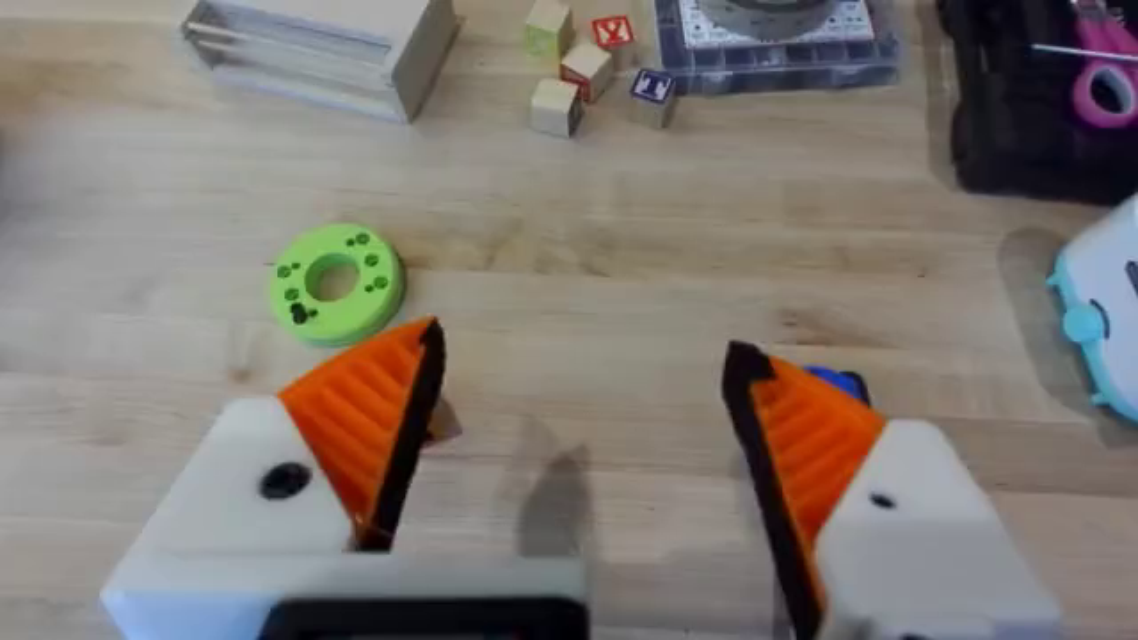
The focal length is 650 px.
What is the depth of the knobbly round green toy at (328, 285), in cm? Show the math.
Physical size ≈ 9.0 cm
Endpoints: (271, 285), (404, 285)
Size in the image = 404 - 271 = 133 px
Depth = focal length · physical size / size in the image = 650 · 9.0 / 133 = 44.0 cm
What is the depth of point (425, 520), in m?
0.402
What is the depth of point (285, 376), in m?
0.440
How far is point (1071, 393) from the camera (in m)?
0.426
